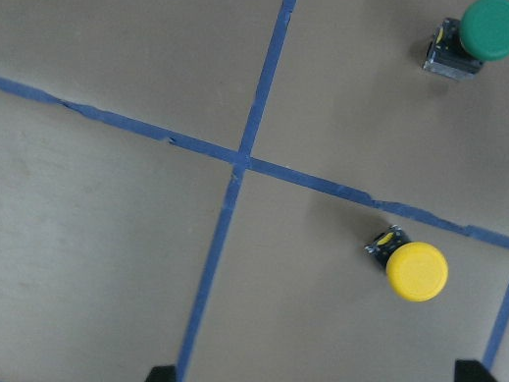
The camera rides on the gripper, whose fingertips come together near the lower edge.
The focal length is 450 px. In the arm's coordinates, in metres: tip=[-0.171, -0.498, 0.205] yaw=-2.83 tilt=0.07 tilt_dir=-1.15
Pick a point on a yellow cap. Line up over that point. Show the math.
Yellow cap: at (417, 268)
Spot straight below the gripper: (296, 275)
Offset right in the image ≈ 0.074 m
Offset up in the image ≈ 0.016 m
Image right, in the arm's axes = (cos(yaw), sin(yaw)) = (cos(-2.83), sin(-2.83)) = (-0.952, -0.307)
Image up, in the arm's axes = (-sin(yaw), cos(yaw)) = (0.307, -0.952)
Move = offset right × image right + offset up × image up = 0.074 × (-0.952, -0.307) + 0.016 × (0.307, -0.952) = (-0.066, -0.038) m
Target = tip + move = (-0.171, -0.498) + (-0.066, -0.038) = (-0.237, -0.536) m
Distance to move = √((-0.066)² + (-0.038)²) = 0.076 m
Lined up to begin with (within 0.02 m)? 0.076 ≥ 0.02, so no
